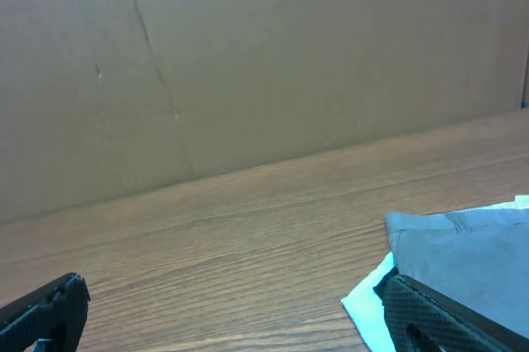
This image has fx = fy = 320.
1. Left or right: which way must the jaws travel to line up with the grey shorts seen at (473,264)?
Right.
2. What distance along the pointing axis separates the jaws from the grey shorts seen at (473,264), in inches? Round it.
7 inches.
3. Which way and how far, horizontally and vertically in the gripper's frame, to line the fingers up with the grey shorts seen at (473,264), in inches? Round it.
Right 9 inches, down 5 inches.
